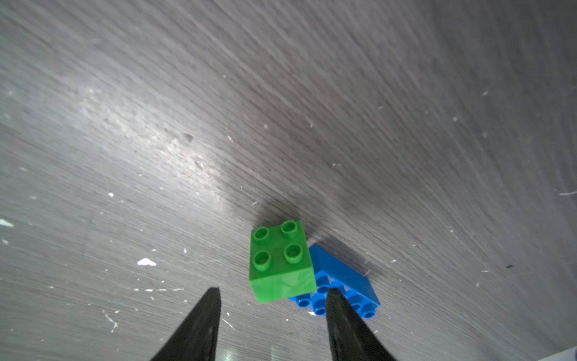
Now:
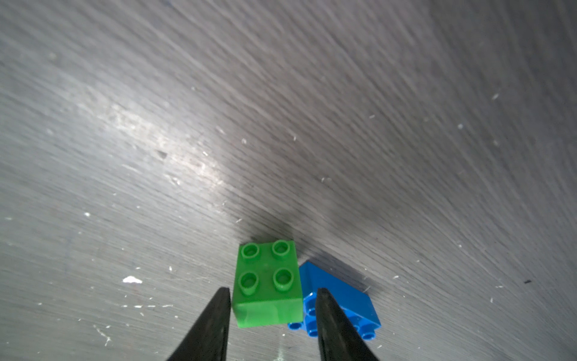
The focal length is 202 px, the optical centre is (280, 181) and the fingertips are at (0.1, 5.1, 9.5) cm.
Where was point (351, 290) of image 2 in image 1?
[353, 274]
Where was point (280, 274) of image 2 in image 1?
[290, 249]
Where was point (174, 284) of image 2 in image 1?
[187, 267]
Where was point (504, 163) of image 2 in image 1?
[491, 154]
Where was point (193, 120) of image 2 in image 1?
[222, 105]
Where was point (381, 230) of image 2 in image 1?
[383, 215]
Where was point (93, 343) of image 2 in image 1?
[99, 330]
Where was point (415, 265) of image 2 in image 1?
[411, 249]
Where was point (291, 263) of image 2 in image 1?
[300, 240]
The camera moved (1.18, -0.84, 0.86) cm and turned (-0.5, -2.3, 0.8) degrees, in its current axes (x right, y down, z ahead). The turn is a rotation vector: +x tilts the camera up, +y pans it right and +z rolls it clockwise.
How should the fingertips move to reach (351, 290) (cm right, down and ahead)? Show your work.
Match in image 1: (353, 274)
Lens distortion: small
Without the rotation = (353, 274) rotated by (0.5, 2.3, -0.8) degrees = (363, 272)
Disparity in y = 272 - 290 = -18 px
Pixels from centre = 272 - 181 = 91 px
Depth = (focal length * move down - pixels from centre * move ahead) / disparity = (202 * (-0.84) - 91 * 0.86) / (-18) = (-169.68 - 78.26) / (-18) = -247.94 / (-18) = 13.8 cm
Right of the camera: about 4.9 cm
Down from the camera: about 6.9 cm
Offset = (right, down, depth) - fingertips = (4.9, 6.9, 13.8) - (0.1, 5.1, 9.5) = (4.8, 1.8, 4.3) cm
Between the fingers? no
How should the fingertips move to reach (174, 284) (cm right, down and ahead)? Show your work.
Match in image 1: (187, 267)
Lens distortion: small
Without the rotation = (187, 267) rotated by (0.5, 2.3, -0.8) degrees = (198, 265)
Disparity in x = 198 - 174 = 24 px
Pixels from centre = 198 - 280 = -82 px
Depth = (focal length * move right - pixels from centre * move ahead) / disparity = (202 * 1.18 - (-82) * 0.86) / 24 = (238.36 - (-70.52)) / 24 = 308.88 / 24 = 12.9 cm
Right of the camera: about -6.8 cm
Down from the camera: about 6.1 cm
Offset = (right, down, depth) - fingertips = (-6.8, 6.1, 12.9) - (0.1, 5.1, 9.5) = (-6.9, 1.0, 3.4) cm
Between the fingers? no
